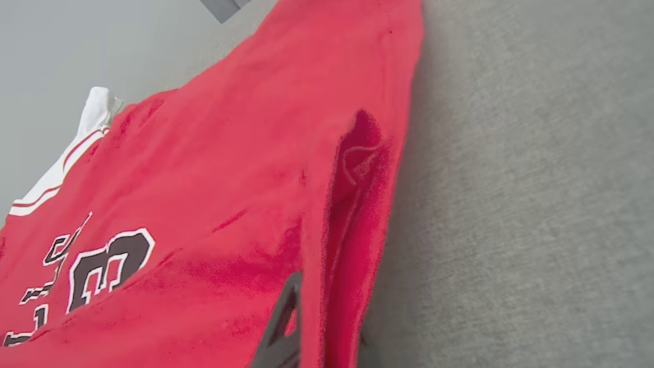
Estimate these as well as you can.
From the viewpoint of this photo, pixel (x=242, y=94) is 186 mm away.
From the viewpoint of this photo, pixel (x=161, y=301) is 142 mm away.
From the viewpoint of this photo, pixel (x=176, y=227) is 169 mm away.
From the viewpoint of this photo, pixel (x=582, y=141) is 105 mm away.
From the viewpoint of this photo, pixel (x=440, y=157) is 126 mm away.
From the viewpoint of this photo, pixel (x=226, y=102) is 192 mm away.
